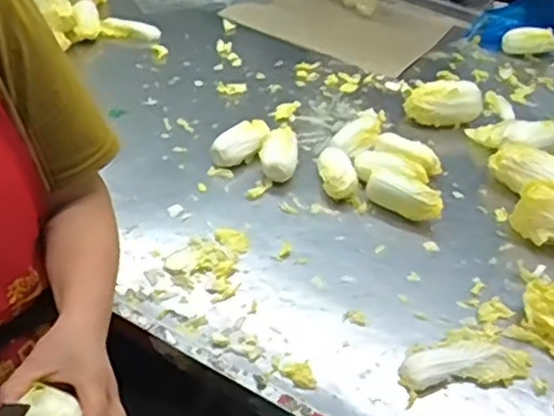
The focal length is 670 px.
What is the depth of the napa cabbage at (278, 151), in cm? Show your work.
Endpoints: (280, 126), (280, 184)
Actual span ≈ 9.1 cm
Span in pixels = 184 − 126 = 58 px
Distance from the camera = focal length × actual span / span in pixels = 670 × 9.1 / 58 = 105.1 cm
